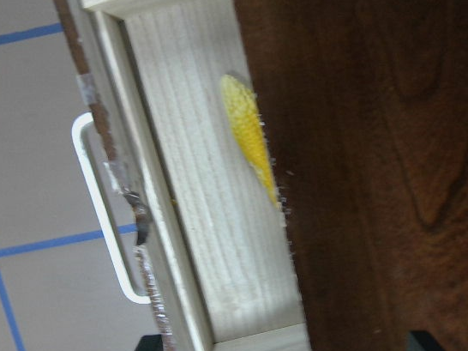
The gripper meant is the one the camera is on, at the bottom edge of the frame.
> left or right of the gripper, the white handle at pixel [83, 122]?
left
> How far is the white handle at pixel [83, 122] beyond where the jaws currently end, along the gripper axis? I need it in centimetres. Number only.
16.5
